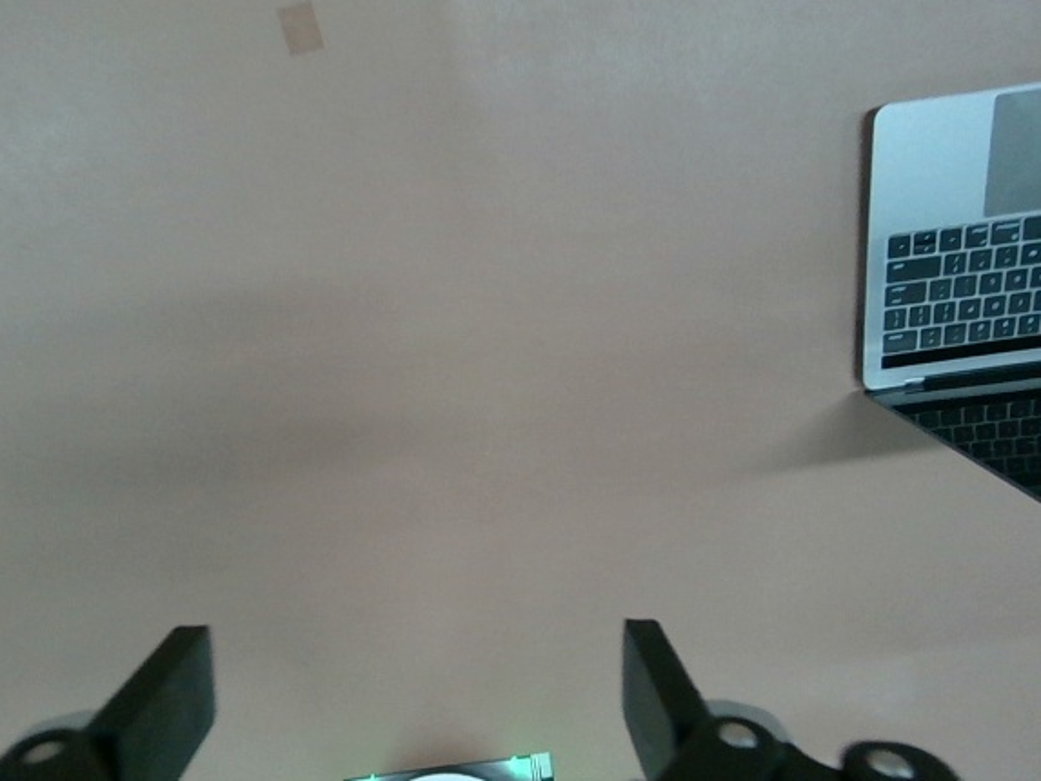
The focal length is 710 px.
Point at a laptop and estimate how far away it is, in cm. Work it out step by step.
Location: (951, 331)
Edge pixels: (950, 97), (950, 444)
Size in pixels = 444 - 97 = 347 px
Real size ≈ 23.7 cm
Depth = focal length * real size / size in pixels = 710 * 23.7 / 347 = 48.5 cm
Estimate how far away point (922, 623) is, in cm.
61.6
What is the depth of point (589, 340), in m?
0.53
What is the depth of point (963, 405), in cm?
50.8
